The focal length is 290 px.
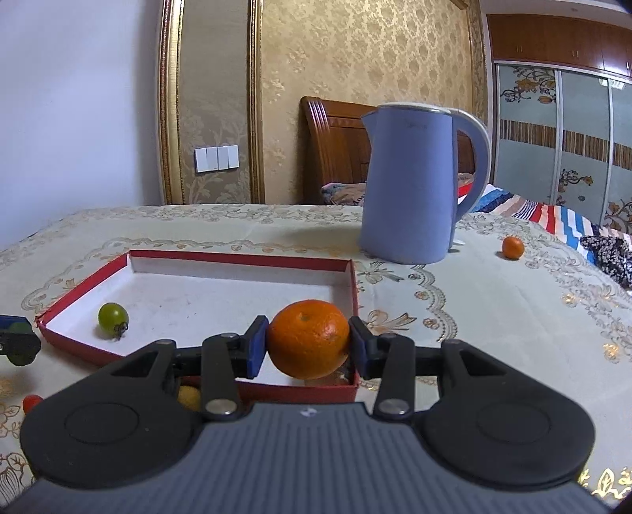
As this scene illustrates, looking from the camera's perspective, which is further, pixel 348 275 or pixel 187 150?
pixel 187 150

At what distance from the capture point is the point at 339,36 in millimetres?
1228

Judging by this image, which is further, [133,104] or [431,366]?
[133,104]

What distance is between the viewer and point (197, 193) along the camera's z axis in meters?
1.04

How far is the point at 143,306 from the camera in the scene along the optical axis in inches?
12.05

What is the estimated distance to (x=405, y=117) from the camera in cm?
36.0

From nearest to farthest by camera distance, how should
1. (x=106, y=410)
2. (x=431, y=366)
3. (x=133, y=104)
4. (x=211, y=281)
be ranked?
(x=106, y=410) < (x=431, y=366) < (x=211, y=281) < (x=133, y=104)

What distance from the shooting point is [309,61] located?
1.18m

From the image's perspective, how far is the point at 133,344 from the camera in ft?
0.80

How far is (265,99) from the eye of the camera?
3.698 feet

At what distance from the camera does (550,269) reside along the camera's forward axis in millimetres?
374

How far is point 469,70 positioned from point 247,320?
292.7cm

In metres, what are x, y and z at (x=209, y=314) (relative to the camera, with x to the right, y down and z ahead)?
(-0.104, 0.068, 0.296)

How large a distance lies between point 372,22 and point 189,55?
1.12 m

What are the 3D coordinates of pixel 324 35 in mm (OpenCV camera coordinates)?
(87, -1064, 1181)

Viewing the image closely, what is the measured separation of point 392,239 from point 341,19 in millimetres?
1434

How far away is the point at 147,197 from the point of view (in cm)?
101.0

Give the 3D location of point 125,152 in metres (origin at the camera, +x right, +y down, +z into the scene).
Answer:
(-0.677, -0.361, 0.900)

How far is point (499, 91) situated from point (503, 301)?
11.861 feet

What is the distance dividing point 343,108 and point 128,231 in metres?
1.15

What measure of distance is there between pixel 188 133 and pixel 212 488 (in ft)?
3.63

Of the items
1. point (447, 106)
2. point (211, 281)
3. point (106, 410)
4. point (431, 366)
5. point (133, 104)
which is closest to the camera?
point (106, 410)

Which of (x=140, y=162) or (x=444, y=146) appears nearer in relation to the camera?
(x=444, y=146)
